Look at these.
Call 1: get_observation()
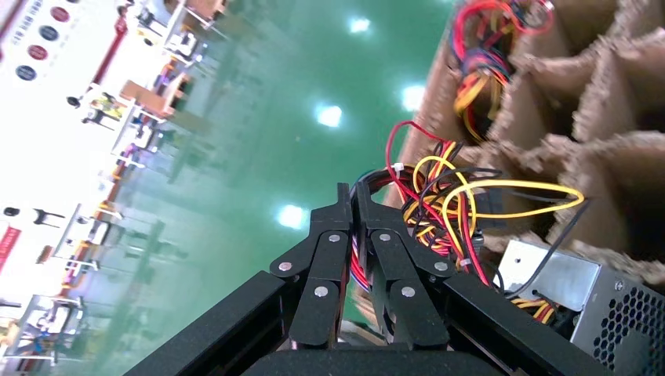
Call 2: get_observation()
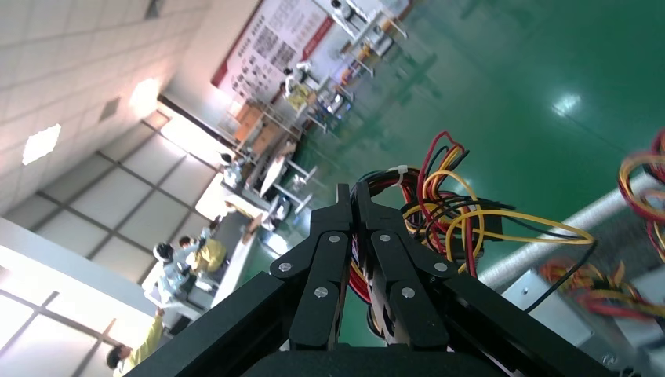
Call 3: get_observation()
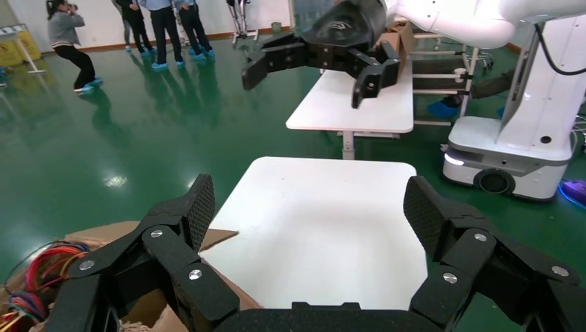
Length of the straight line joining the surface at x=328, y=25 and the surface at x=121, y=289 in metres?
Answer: 0.309
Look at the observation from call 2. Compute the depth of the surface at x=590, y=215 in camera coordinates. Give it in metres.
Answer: 0.556
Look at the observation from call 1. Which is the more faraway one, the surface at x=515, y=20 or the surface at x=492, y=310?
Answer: surface at x=515, y=20
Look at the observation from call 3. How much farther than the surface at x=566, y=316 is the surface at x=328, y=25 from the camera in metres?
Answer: 0.243
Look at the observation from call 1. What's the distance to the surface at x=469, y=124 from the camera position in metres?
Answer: 0.383
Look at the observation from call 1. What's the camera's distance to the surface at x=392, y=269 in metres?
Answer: 0.104
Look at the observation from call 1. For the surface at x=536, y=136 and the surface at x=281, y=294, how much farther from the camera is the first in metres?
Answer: 0.231
